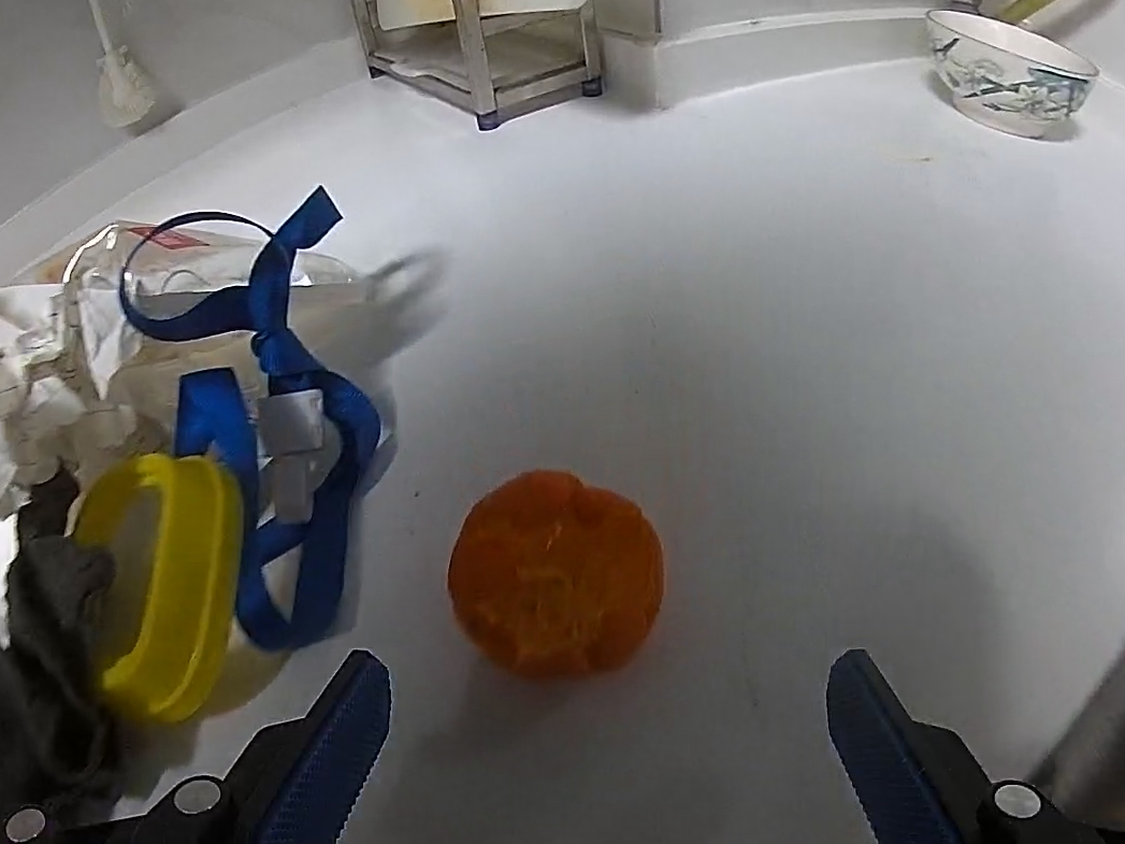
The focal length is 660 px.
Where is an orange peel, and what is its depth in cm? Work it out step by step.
Location: (554, 572)
Opposite edges: (456, 537), (654, 623)
Size in pixels = √((654 − 456)² + (623 − 537)²) = 216 px
Real size ≈ 4.4 cm
Depth = focal length × real size ÷ size in pixels = 660 × 4.4 ÷ 216 = 13.4 cm
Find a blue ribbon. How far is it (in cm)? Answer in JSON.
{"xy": [360, 435], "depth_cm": 18.0}
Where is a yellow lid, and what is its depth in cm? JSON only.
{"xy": [162, 577], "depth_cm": 12.4}
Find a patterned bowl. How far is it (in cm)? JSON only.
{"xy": [1015, 73], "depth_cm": 26.2}
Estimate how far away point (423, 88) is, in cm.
37.2
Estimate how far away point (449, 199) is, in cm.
27.7
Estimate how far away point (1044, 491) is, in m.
0.163
